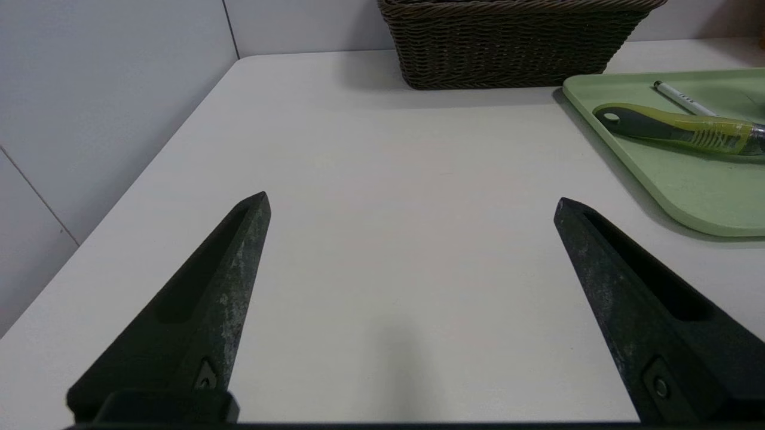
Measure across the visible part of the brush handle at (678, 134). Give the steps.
Real span ~ 2.8 cm
Opposite edges: (677, 147), (682, 114)
Span in the image = sqrt((682 - 677)**2 + (147 - 114)**2) = 33 px
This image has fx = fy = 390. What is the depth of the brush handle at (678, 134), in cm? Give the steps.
Distance = focal length * real span / span in the image = 390 * 2.8 / 33 = 33.1 cm
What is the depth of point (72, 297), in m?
0.243
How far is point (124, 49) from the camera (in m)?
0.349
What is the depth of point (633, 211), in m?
0.281
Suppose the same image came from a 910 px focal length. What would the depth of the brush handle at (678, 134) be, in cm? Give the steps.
Distance = focal length * real span / span in the image = 910 * 2.8 / 33 = 77.2 cm
